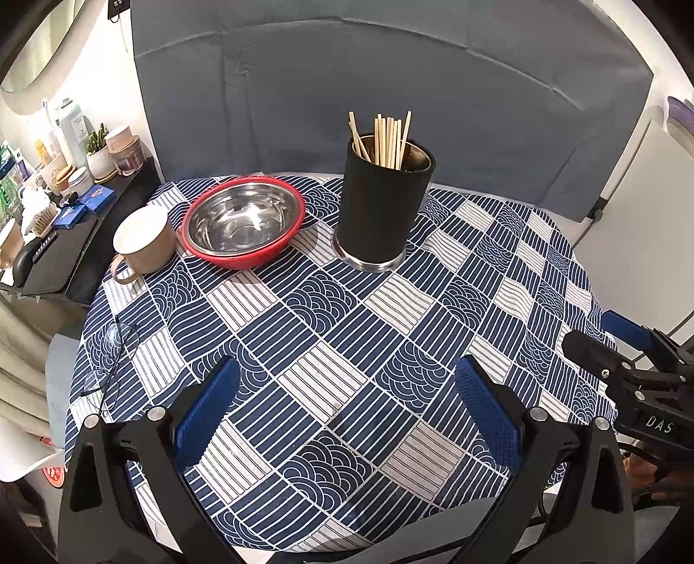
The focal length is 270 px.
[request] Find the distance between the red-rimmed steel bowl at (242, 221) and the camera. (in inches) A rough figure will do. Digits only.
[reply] 15
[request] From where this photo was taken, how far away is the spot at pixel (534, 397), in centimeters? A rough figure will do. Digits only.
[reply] 29
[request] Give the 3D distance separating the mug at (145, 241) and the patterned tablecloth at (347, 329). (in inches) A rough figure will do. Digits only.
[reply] 12
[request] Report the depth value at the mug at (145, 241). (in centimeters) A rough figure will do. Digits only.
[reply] 29
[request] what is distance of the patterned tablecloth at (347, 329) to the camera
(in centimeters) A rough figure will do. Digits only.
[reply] 33
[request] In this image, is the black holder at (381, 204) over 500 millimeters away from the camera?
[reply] No
